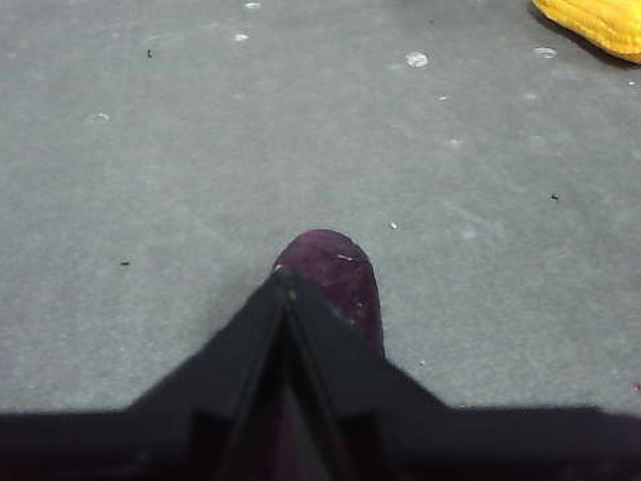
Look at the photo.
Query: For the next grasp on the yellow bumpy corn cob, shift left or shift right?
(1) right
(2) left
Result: (1)
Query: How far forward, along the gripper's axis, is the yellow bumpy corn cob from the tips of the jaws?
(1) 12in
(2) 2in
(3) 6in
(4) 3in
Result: (1)
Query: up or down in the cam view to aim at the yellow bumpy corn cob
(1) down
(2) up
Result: (2)
